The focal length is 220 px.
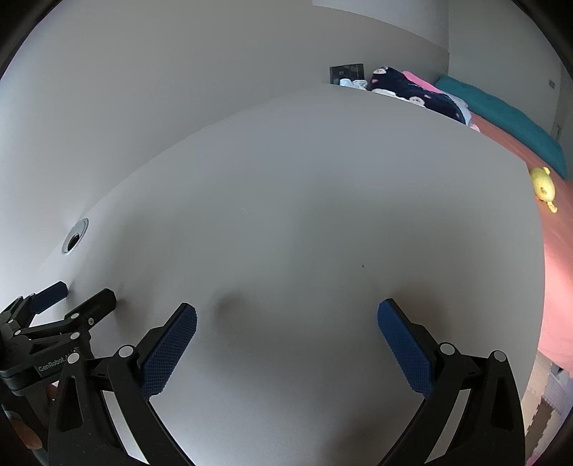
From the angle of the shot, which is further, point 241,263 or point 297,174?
point 297,174

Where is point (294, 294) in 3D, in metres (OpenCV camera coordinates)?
(0.005, 0.031, 0.127)

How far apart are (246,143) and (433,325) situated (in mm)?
264

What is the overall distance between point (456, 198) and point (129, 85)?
0.422 meters

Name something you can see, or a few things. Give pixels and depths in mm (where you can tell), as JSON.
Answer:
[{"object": "pink bed cover", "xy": [558, 251]}, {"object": "dark patterned fabric", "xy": [411, 91], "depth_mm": 431}, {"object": "black wall socket", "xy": [346, 73], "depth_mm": 462}, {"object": "teal cushion", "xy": [508, 118]}, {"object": "yellow toy", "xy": [543, 181]}]

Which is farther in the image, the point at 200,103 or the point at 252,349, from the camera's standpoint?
the point at 200,103

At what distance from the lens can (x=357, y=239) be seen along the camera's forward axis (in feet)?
0.472

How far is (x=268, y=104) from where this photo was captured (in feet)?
1.136

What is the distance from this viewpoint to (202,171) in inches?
8.90

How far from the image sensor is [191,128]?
0.309m

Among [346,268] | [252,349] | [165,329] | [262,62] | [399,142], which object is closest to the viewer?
[165,329]

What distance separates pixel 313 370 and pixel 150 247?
15.9cm

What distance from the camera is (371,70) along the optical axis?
53.5 cm

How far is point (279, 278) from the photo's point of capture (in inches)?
5.28

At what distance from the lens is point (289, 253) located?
0.144m

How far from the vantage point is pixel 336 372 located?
96mm

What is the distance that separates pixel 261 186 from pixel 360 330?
0.142 meters

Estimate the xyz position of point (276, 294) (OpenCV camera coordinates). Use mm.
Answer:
(-6, 31, 128)
